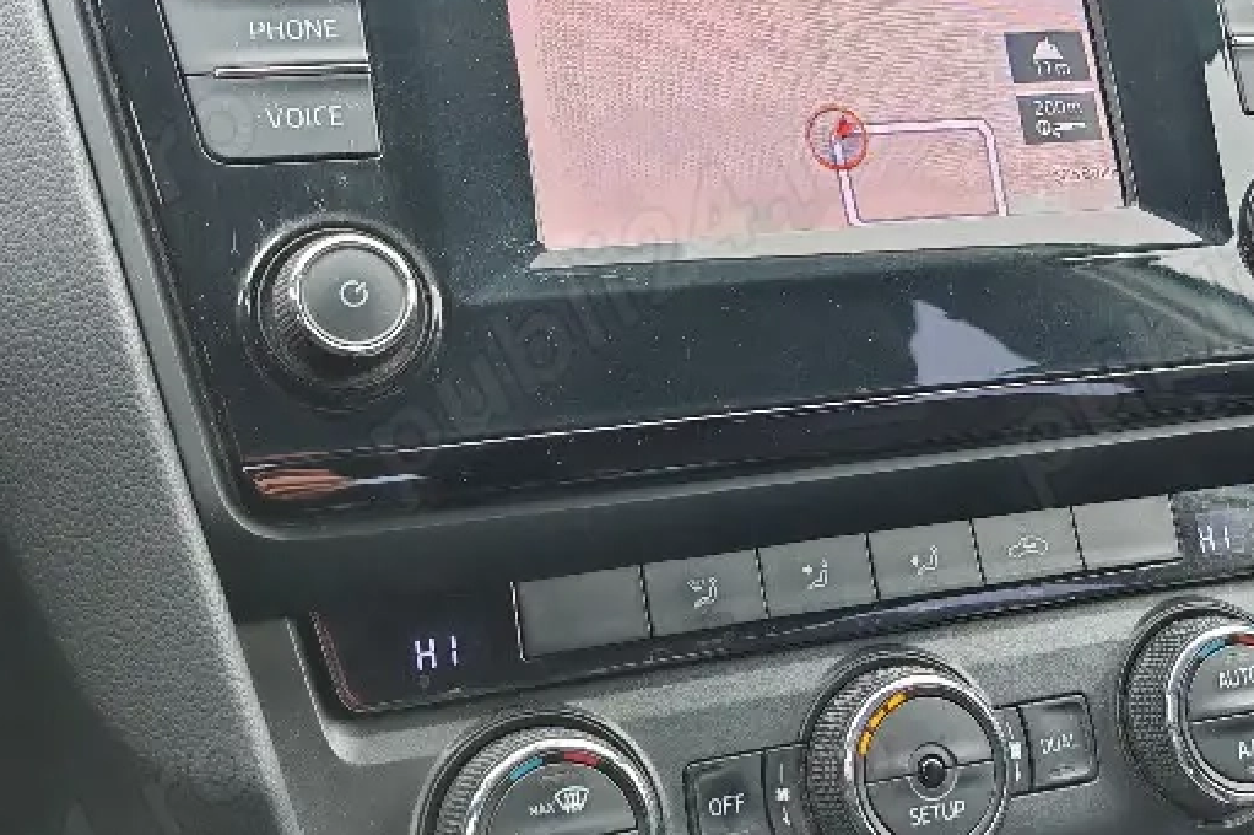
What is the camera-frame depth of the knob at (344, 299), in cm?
32.3
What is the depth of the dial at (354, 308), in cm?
32.3
